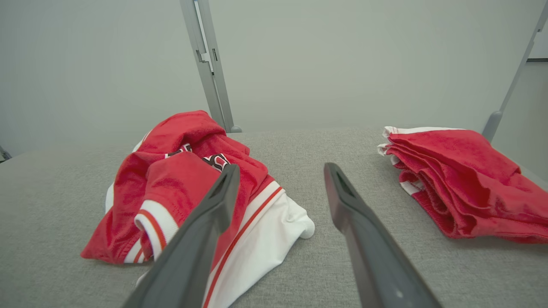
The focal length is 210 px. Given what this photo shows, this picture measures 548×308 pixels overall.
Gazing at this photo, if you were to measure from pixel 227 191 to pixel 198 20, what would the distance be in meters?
0.68

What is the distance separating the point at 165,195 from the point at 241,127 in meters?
0.64

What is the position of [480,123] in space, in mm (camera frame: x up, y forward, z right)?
(111, 740, 748)

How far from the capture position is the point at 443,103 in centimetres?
70.7

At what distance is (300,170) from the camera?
30.2cm

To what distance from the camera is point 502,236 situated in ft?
0.60

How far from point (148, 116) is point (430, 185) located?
0.85 metres

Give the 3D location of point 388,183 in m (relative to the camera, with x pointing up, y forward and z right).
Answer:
(-0.038, 0.268, 0.145)

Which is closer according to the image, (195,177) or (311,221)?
(195,177)

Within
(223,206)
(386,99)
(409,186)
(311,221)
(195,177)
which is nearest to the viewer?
(223,206)

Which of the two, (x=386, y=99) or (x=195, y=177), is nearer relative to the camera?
(x=195, y=177)

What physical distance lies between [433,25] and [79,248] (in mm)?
897

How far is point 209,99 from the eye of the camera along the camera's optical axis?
28.71 inches

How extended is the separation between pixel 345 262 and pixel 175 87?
73.0 centimetres

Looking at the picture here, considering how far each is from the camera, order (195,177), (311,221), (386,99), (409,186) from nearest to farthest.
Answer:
(195,177) → (311,221) → (409,186) → (386,99)

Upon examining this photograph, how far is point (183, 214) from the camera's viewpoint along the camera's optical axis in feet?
0.48

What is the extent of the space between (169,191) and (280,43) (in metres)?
0.60

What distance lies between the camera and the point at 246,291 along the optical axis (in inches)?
6.89

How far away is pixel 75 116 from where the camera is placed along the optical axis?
0.78 meters

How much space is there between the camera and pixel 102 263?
204 mm

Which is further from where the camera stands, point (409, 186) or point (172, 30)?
point (172, 30)

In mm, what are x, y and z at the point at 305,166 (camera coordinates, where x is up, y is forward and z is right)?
(-19, 309, 45)

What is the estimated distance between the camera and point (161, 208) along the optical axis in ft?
0.48
